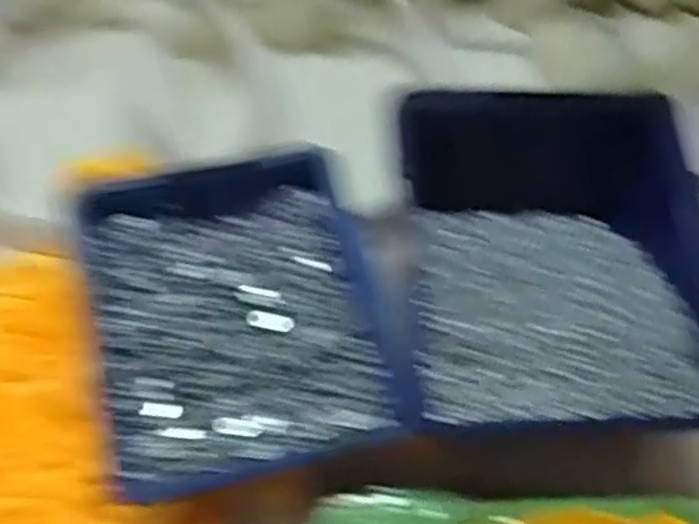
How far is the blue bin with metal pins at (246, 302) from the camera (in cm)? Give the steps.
Edge pixels: (217, 163), (278, 471)
Real span: about 13.6 cm
Apparent span = sqrt((278 - 217)^2 + (471 - 163)^2) = 314 px
Focal length: about 780 px
Distance = focal length * real span / apparent span = 780 * 13.6 / 314 = 33.8 cm
